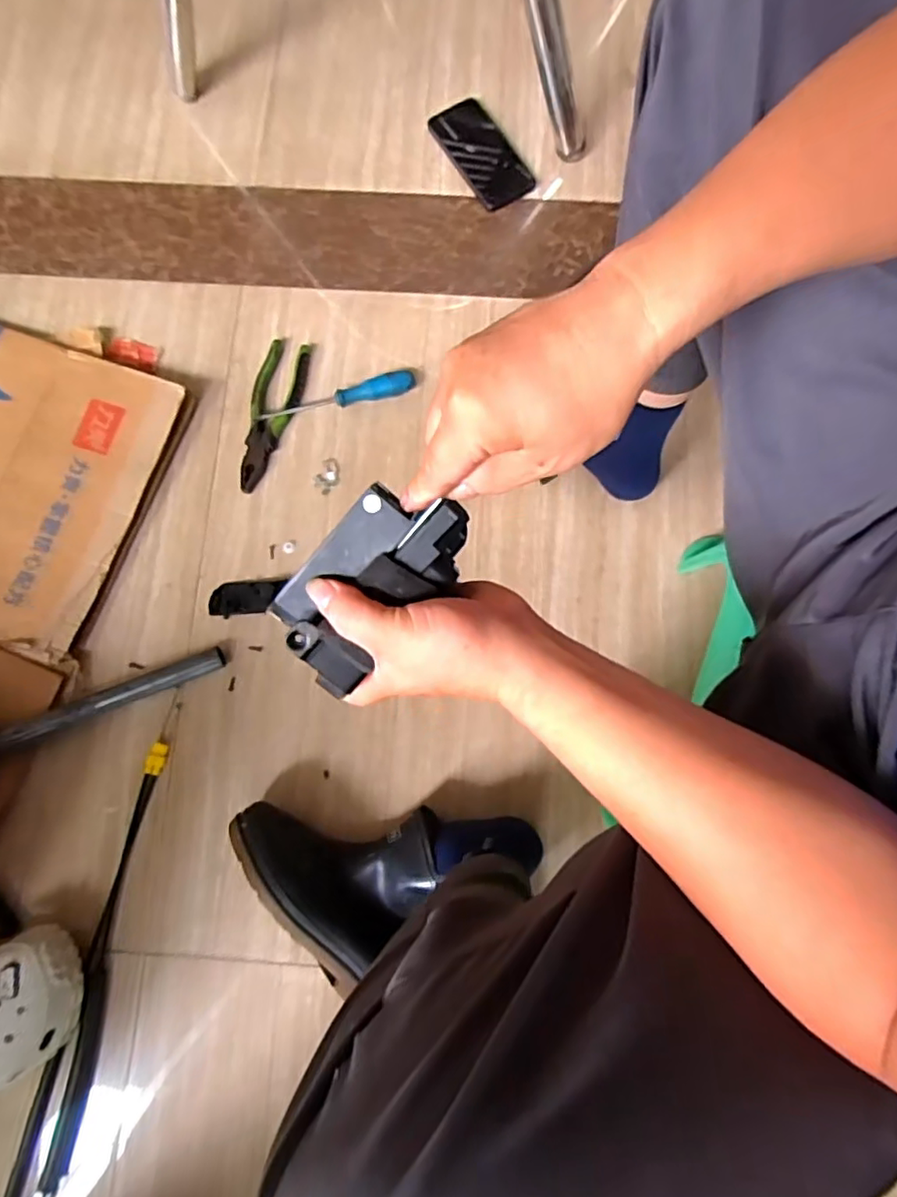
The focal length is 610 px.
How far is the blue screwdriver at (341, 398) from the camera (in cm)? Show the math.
Opposite edges: (258, 419), (417, 374)
Physical span across the line of sight ~ 20.7 cm
Span in the image = sqrt((417 - 258)**2 + (419 - 374)**2) = 165 px
Depth = focal length * physical span / span in the image = 610 * 20.7 / 165 = 76.5 cm
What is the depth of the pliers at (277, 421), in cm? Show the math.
Opposite edges: (285, 341), (246, 494)
Physical span across the line of sight ~ 19.7 cm
Span in the image = sqrt((285 - 246)**2 + (494 - 341)**2) = 158 px
Depth = focal length * physical span / span in the image = 610 * 19.7 / 158 = 76.1 cm
